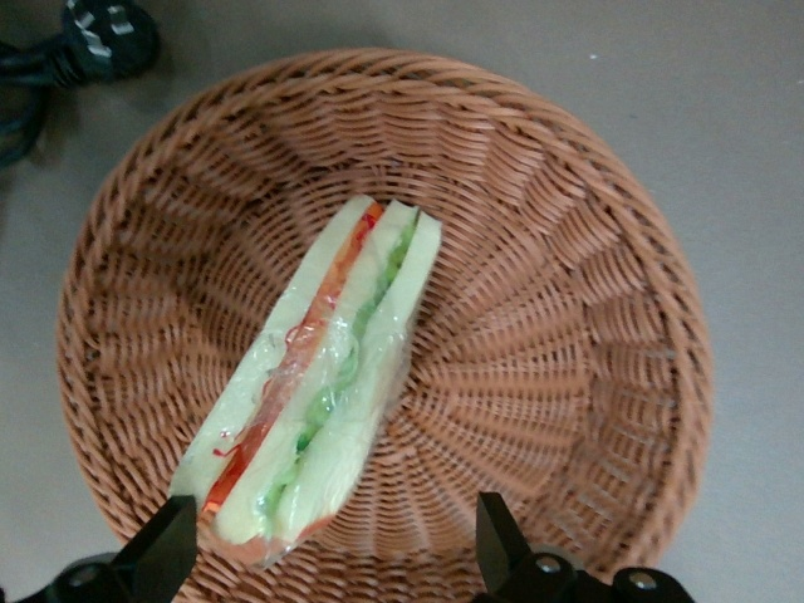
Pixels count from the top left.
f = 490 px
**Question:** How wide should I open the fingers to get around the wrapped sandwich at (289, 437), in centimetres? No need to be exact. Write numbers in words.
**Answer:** five centimetres

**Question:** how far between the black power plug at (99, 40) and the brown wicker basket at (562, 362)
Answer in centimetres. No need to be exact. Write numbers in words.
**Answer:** twenty-six centimetres

